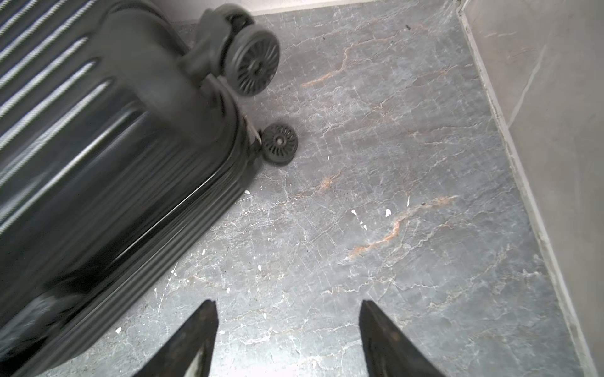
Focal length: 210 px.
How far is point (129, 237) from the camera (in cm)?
20.3
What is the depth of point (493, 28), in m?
0.371
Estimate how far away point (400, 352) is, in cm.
6.3
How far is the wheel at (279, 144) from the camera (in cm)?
33.2
